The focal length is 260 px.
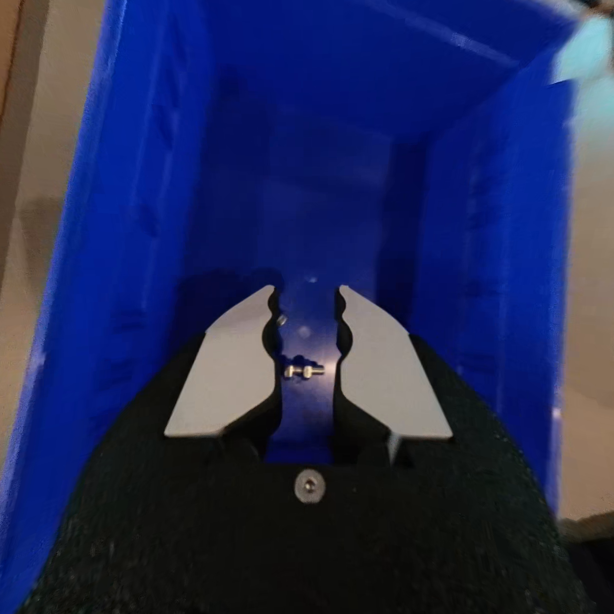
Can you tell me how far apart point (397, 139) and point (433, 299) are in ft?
0.482

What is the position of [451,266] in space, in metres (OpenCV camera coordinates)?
(0.109, -0.030, 0.193)

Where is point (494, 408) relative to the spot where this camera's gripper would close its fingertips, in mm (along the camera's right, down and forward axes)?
(110, 69, 8)

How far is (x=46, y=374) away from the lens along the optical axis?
3.13 inches

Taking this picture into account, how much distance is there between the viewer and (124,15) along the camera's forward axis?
0.091m

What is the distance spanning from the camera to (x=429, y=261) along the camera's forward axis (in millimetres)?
215

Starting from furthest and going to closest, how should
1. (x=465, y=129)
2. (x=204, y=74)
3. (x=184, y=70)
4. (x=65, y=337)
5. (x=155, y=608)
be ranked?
(x=465, y=129) → (x=204, y=74) → (x=184, y=70) → (x=65, y=337) → (x=155, y=608)

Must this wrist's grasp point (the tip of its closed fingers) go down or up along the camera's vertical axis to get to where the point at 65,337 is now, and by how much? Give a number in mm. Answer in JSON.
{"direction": "down", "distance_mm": 19}

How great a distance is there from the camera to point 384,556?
0.136 feet

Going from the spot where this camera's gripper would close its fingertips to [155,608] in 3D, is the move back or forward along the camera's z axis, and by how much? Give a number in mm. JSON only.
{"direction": "back", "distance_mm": 107}

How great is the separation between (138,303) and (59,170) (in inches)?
4.89

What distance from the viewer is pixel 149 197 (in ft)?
0.403

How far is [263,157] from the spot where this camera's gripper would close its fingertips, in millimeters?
129

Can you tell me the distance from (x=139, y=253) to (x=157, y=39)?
0.092 metres

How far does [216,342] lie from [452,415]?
2.96 inches

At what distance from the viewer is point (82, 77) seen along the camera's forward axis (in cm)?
17.2

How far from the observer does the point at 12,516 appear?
0.249ft

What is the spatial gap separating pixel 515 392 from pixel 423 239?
135mm

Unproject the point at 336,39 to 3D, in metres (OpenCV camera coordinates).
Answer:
(0.018, -0.166, 0.159)

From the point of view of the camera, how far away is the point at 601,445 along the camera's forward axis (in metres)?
0.272

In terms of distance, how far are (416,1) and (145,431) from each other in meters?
0.229

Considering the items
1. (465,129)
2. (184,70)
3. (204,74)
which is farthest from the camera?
(465,129)

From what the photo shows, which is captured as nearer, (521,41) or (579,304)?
(521,41)

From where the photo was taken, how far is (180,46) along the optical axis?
13.2cm

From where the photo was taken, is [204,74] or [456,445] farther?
[204,74]

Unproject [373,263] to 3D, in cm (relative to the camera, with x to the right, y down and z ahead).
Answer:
(5.7, -3.7, 22.0)

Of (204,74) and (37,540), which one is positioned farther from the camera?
(204,74)
